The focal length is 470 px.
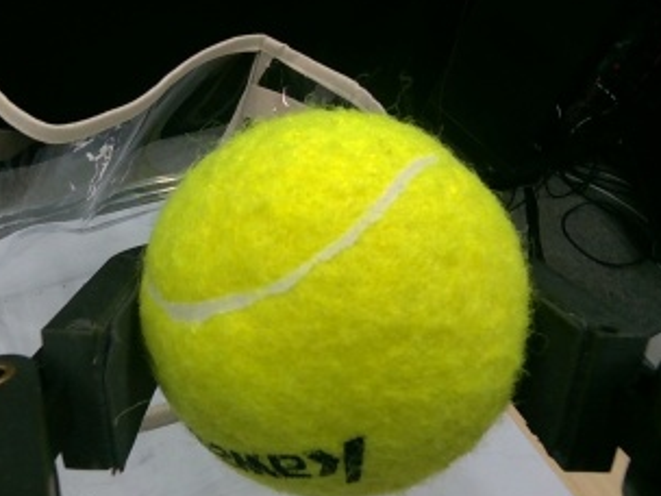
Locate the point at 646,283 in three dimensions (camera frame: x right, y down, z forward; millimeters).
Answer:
(913, 104, 1471)

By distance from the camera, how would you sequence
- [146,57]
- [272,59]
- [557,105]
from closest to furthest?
[272,59] → [146,57] → [557,105]

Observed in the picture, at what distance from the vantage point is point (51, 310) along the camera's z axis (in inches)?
14.05

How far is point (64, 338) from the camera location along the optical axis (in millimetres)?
64

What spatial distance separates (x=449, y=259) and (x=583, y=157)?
1.924 metres

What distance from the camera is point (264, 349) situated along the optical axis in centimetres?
6.1

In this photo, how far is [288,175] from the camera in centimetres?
6.3

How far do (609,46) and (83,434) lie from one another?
182.4 cm

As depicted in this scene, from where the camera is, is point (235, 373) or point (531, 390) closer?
point (235, 373)

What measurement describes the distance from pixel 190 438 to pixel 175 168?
200mm

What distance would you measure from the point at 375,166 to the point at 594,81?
5.849ft

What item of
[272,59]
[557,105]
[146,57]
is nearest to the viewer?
[272,59]

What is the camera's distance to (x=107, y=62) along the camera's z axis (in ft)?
3.217

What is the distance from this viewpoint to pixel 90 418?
0.066 m

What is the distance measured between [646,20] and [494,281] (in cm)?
183.6

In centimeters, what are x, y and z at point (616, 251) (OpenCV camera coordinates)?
(86.9, 1.0, 154.0)

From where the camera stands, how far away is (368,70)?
1.343 metres

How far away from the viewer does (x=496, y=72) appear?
1.402 m

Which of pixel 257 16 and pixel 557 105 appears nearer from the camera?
pixel 257 16

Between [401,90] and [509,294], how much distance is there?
57.41 inches

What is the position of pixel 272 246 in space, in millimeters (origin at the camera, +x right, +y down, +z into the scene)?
(-7, 0, 60)

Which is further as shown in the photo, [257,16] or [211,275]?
[257,16]

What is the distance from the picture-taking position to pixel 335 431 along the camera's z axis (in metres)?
0.064
